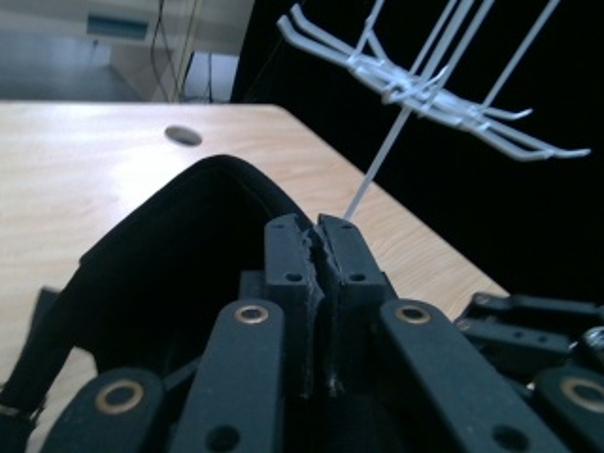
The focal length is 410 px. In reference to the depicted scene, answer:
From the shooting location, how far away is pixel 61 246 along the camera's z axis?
12.27 inches

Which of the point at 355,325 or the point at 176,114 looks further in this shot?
the point at 176,114

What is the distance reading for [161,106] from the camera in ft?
1.824

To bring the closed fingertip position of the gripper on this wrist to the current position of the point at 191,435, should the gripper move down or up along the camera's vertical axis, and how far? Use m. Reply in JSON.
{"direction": "down", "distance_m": 0.017}

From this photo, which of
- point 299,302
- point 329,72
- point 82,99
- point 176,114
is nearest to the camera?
point 299,302

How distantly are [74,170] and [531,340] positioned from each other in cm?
39.4

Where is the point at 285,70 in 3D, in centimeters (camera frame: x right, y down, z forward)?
(-5.1, -47.6, 125.3)

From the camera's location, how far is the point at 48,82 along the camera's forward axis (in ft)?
5.000

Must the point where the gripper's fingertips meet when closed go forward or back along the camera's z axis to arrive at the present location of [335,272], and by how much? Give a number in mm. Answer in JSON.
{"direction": "back", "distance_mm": 27}

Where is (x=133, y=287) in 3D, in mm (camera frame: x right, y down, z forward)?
(-76, 28, 178)

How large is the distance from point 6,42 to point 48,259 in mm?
1893

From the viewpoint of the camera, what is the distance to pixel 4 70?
4.801 feet

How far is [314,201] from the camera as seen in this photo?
523 millimetres

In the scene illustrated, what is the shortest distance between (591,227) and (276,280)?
93.2cm

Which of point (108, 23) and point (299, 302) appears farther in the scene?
point (108, 23)

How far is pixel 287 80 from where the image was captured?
1253 mm

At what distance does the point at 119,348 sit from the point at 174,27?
5.006 ft

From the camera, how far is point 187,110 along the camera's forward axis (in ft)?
1.908

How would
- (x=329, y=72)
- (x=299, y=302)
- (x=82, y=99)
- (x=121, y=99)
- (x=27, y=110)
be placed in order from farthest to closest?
1. (x=121, y=99)
2. (x=82, y=99)
3. (x=329, y=72)
4. (x=27, y=110)
5. (x=299, y=302)

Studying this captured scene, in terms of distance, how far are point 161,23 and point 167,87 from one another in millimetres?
258

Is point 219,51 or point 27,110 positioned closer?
point 27,110

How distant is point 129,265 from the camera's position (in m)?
0.173

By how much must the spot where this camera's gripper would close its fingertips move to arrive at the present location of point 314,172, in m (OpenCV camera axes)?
(0.016, -0.084, 0.471)

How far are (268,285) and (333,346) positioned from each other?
0.019 metres

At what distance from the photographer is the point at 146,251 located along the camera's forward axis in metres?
0.173

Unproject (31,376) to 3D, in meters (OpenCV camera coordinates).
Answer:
(-0.120, 0.067, 0.171)

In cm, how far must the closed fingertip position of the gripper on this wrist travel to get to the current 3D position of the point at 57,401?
20.7
